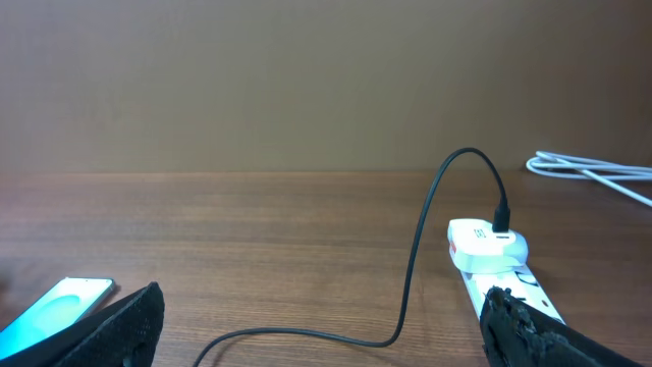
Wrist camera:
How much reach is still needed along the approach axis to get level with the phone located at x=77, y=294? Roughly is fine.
~20 centimeters
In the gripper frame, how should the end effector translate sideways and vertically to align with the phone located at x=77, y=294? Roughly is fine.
left 27 centimeters; down 19 centimeters
